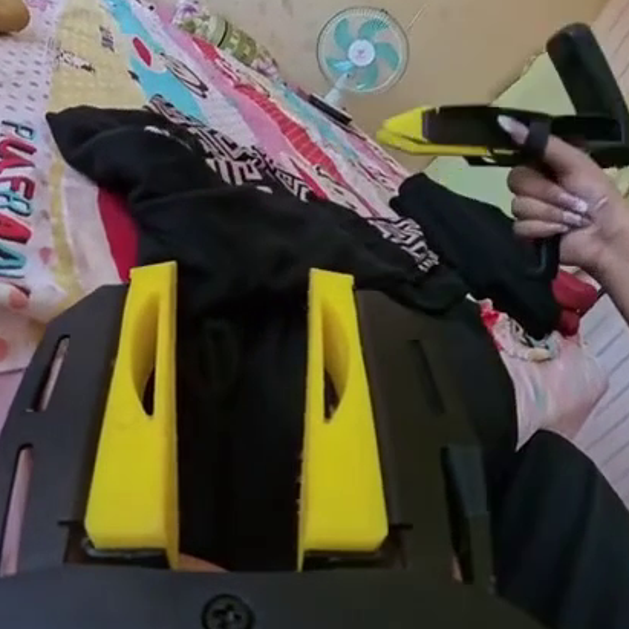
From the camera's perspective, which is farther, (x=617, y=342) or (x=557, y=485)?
(x=617, y=342)

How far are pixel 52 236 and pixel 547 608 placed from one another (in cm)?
53.8

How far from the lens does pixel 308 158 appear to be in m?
0.82

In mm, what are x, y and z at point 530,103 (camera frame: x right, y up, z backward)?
(1381, 1262, -2331)

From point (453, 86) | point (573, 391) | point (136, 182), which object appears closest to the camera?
point (136, 182)

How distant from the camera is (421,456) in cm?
7.8

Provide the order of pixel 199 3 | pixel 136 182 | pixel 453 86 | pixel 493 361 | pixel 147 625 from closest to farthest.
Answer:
pixel 147 625, pixel 136 182, pixel 493 361, pixel 199 3, pixel 453 86

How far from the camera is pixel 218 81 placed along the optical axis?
2.955ft

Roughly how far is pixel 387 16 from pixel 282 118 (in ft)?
3.50

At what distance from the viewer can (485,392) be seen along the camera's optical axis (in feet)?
1.47

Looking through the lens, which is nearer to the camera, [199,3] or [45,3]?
[45,3]

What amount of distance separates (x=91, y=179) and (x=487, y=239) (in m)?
0.78

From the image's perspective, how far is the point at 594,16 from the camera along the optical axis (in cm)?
232.1

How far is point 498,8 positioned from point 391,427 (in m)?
2.82

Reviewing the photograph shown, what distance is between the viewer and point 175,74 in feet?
2.18

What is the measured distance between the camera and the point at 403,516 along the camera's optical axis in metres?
0.07

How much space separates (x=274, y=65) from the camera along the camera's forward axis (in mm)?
1565

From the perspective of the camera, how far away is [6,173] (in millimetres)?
192

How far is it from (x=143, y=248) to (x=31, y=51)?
1.178ft

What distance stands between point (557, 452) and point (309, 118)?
1.16 metres

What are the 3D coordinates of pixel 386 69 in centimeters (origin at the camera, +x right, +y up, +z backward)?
(33.5, 103.1, -166.3)

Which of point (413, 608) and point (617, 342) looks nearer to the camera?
point (413, 608)

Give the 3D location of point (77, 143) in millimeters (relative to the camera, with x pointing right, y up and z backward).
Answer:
(-155, 113, -242)
